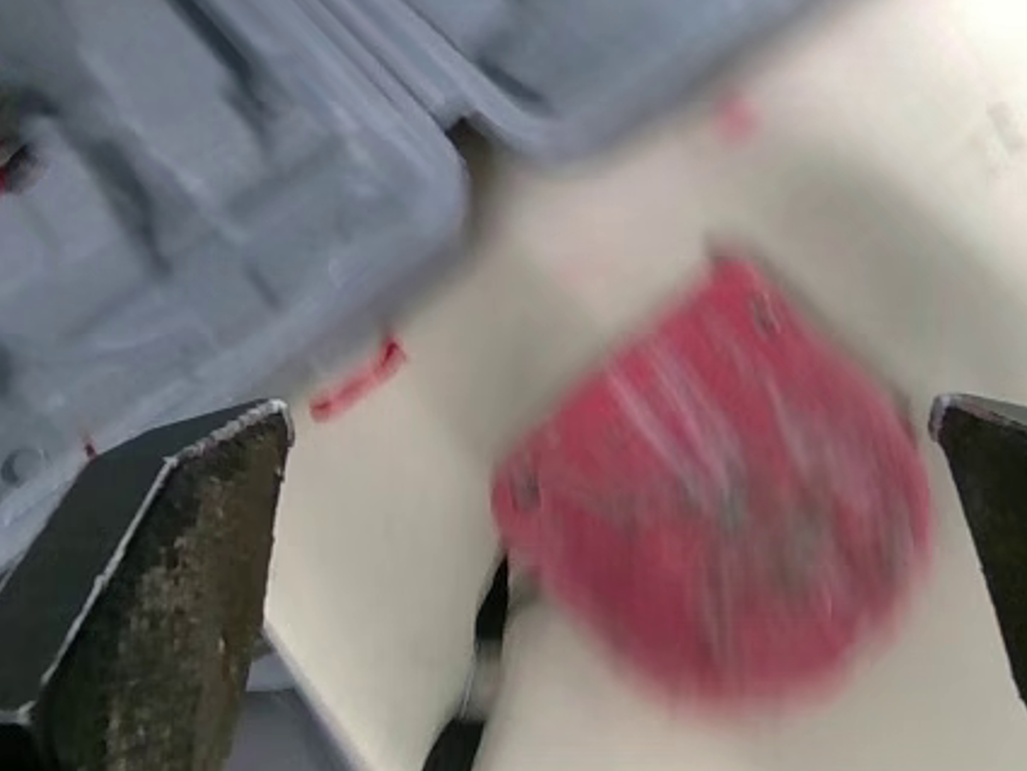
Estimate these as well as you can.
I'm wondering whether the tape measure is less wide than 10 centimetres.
Yes.
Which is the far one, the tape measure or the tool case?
tool case
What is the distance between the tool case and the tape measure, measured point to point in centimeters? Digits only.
14
